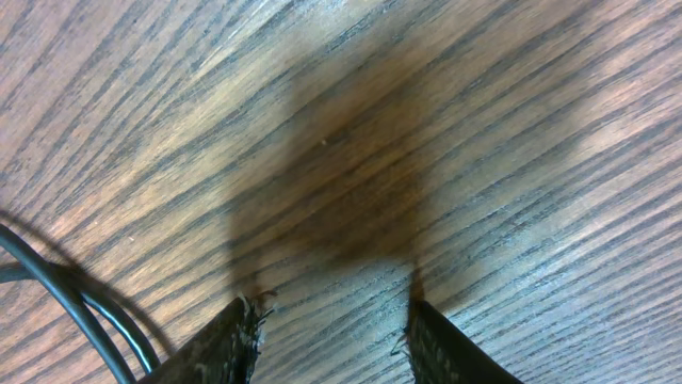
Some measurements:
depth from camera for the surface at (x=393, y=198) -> The surface at (x=393, y=198) sits 0.087 metres from the camera.
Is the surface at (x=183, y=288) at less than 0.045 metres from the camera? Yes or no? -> No.
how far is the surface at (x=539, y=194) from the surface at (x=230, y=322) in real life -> Measured point to point, the surface at (x=230, y=322) and the surface at (x=539, y=194) are 0.078 metres apart.
